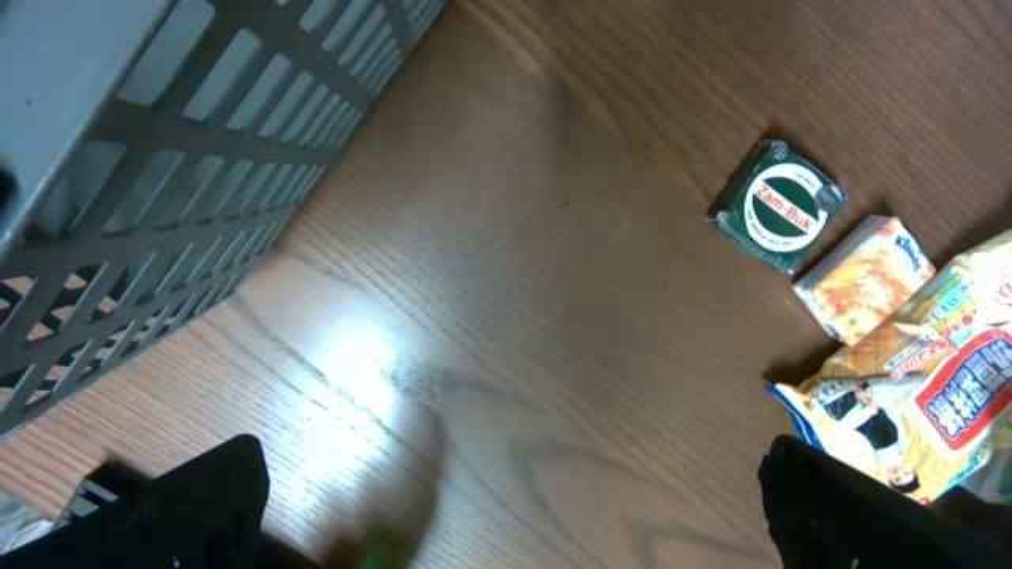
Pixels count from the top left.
Hey, how wide's the orange box at (862,277)?
1: 28.7 cm
2: 7.8 cm
3: 12.1 cm
4: 18.6 cm
2
How far off is the dark green box at (777,206) from whoever took this picture?
1: 61.9 cm
2: 32.7 cm
3: 117.1 cm
2
